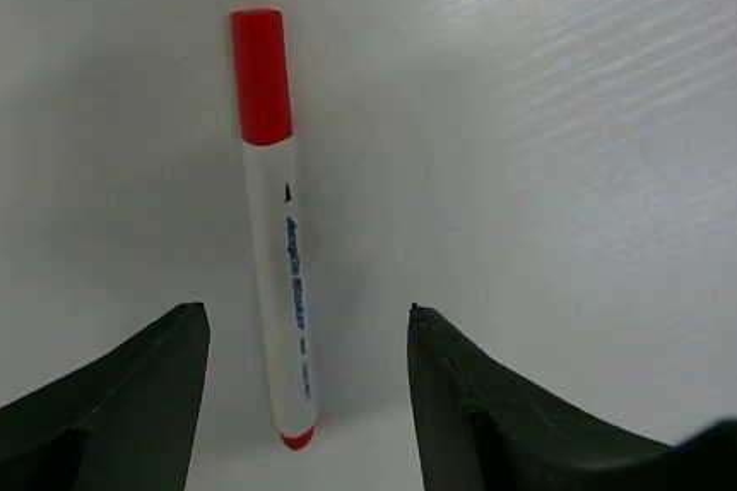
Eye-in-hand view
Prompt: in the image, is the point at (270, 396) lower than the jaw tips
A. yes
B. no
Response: A

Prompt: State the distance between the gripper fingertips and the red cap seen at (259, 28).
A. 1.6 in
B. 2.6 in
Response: B

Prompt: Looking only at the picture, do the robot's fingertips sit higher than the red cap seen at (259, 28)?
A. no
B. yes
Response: A

